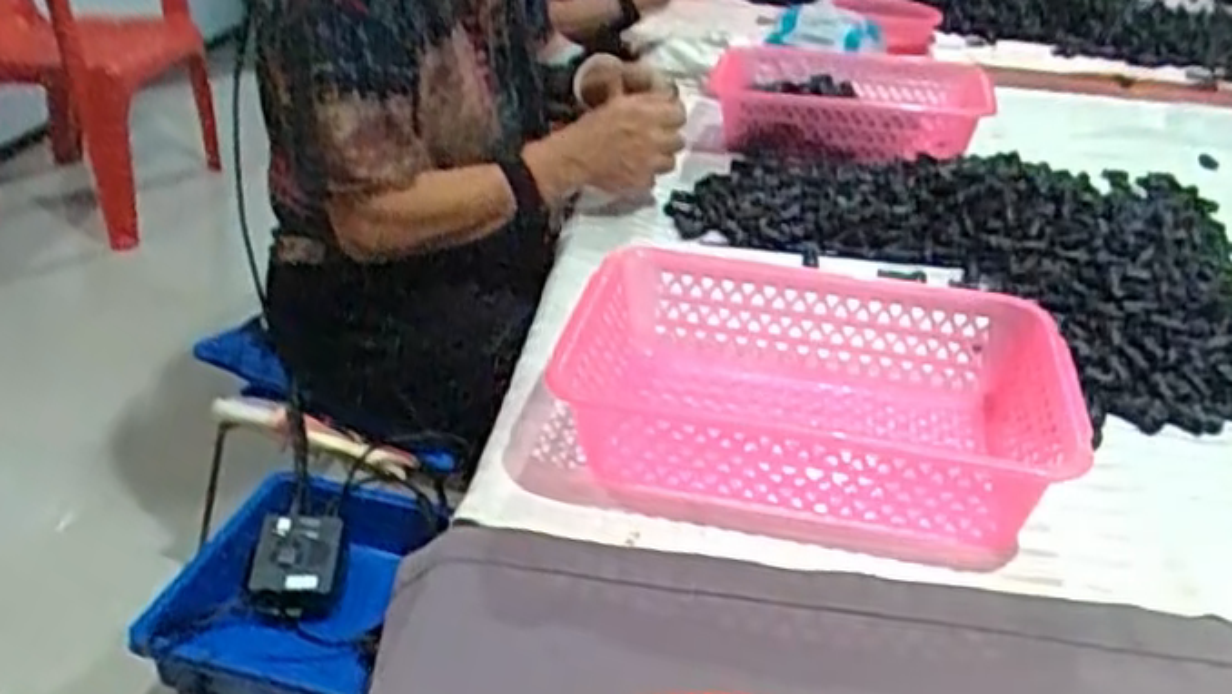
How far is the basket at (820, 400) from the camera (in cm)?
72.3
